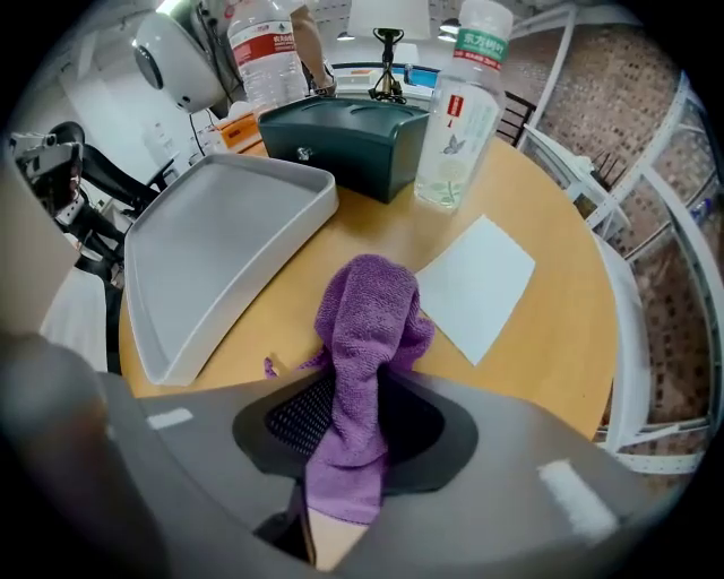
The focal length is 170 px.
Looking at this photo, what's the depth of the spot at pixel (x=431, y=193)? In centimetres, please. ~16.9 centimetres
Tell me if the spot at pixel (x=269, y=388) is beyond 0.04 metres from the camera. yes
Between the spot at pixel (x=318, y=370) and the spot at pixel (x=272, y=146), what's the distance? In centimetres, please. ~31.7 centimetres
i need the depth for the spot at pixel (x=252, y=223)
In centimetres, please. ~17.1 centimetres
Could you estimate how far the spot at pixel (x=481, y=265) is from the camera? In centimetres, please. ~15.0 centimetres
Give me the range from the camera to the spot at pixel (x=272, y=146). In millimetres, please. ~208 millimetres
